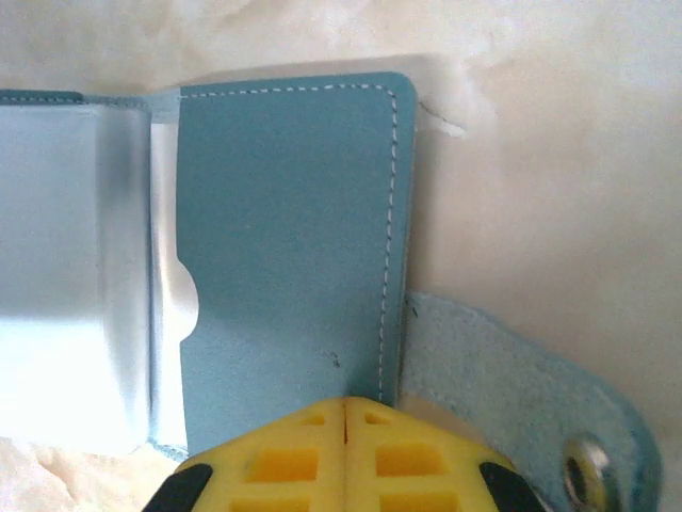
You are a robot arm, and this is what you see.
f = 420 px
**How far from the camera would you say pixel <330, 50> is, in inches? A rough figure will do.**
4 in.

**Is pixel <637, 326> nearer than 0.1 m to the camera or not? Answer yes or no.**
Yes.

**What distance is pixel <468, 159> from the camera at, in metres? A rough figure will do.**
0.08 m.

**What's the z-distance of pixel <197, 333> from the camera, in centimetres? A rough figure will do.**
11 cm.

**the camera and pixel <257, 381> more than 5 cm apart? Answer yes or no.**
Yes.

